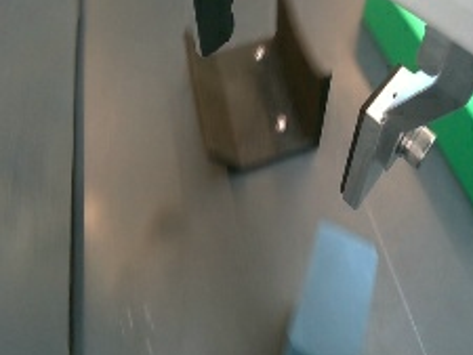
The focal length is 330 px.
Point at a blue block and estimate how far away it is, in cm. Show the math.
Location: (326, 332)
Endpoints: (300, 306), (364, 325)
Span in the image = sqrt((364 - 300)**2 + (325 - 306)**2) = 67 px
True span ~ 3.0 cm
Distance = focal length * true span / span in the image = 330 * 3.0 / 67 = 14.8 cm
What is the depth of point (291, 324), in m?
0.251
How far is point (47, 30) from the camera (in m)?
0.347
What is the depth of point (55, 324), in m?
0.236
